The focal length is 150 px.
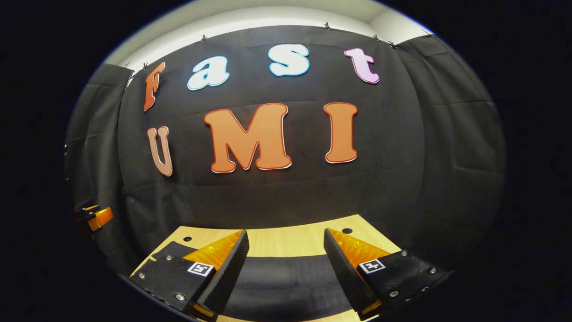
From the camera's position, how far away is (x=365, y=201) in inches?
30.82

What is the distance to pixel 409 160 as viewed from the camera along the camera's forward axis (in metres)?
0.703

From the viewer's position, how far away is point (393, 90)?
655mm

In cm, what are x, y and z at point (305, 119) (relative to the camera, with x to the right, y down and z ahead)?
(8.7, -20.6, 63.4)

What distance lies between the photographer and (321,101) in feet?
2.074

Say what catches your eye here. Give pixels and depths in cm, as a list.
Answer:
- jeans [286,279]: 35.7 cm

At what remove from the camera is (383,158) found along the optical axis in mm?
728

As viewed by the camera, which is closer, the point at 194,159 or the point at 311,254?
the point at 311,254

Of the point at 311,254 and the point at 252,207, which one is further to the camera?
the point at 252,207

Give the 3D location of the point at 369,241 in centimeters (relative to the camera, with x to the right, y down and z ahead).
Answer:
(39.0, 41.7, 52.1)

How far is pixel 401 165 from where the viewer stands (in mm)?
719

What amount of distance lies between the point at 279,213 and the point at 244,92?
2.267ft

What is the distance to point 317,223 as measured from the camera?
78.2 centimetres

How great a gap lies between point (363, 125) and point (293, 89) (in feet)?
1.314

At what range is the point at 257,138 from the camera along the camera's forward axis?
0.621m

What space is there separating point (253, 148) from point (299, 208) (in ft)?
1.335

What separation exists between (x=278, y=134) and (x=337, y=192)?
0.450 metres
